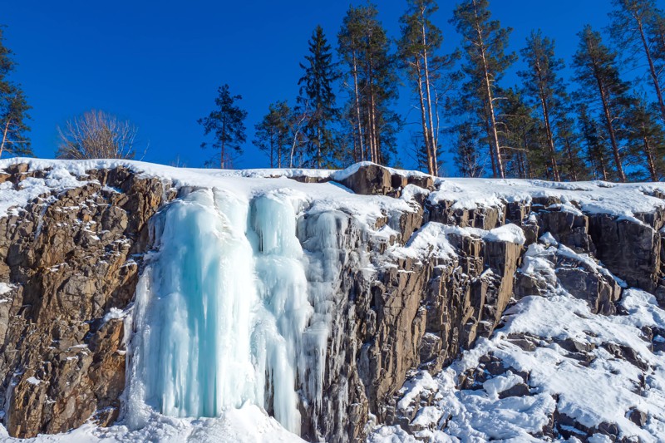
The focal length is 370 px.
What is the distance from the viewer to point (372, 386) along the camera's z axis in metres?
8.04

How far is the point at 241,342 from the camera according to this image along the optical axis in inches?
293

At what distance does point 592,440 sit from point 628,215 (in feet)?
23.3

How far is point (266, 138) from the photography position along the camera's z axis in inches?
874

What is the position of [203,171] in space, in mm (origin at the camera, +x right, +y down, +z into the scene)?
(-4119, -1589, 11703)

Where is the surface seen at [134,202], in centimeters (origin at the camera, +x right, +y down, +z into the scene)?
(-480, -46, 889)

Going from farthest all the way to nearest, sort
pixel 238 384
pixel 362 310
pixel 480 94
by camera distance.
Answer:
pixel 480 94 > pixel 362 310 > pixel 238 384

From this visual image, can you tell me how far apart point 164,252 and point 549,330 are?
9506mm

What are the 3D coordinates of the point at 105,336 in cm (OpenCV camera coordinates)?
(-458, 231, 740)

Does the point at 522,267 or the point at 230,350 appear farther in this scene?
the point at 522,267

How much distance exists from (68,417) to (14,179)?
5.87m

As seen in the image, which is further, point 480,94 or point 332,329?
point 480,94

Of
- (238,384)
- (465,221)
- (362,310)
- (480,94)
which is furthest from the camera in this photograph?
(480,94)

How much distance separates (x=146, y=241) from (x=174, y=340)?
2.64 metres

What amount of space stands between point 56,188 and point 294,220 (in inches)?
225

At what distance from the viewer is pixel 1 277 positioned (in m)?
7.70

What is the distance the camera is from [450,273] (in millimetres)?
9648

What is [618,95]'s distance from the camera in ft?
55.9

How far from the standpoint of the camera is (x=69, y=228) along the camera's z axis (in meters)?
8.30

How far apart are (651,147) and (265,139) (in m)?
19.5

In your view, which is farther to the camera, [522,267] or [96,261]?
[522,267]

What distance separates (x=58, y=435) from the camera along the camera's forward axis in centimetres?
656

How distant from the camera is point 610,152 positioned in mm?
18500
